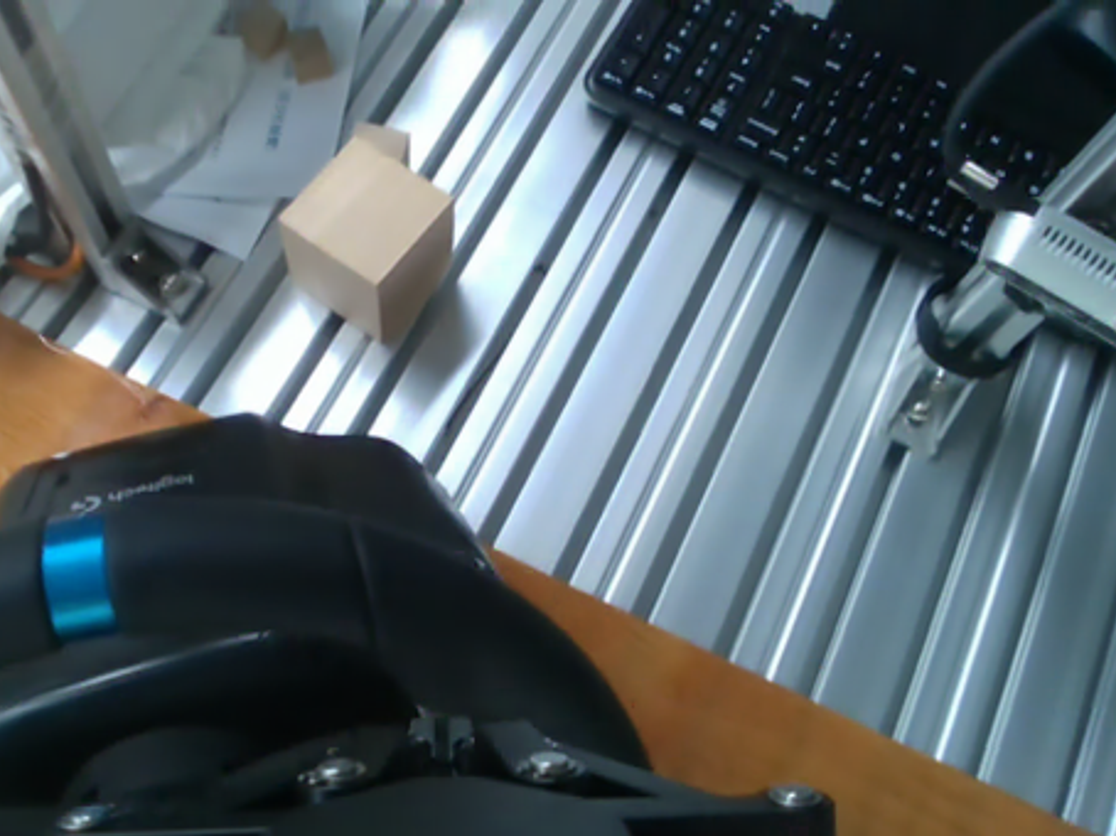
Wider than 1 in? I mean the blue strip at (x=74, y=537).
No

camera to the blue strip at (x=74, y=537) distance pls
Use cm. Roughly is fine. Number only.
24

